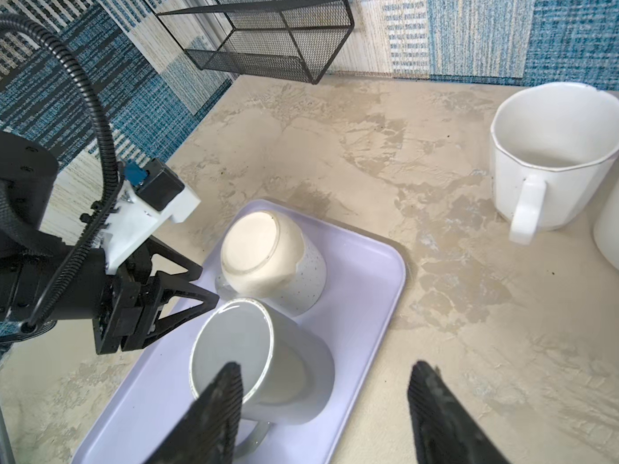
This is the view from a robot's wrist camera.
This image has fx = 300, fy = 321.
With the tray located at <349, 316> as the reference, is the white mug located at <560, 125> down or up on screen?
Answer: up
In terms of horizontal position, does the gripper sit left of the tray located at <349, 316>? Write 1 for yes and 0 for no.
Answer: 1
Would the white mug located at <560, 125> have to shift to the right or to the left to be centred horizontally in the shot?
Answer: left
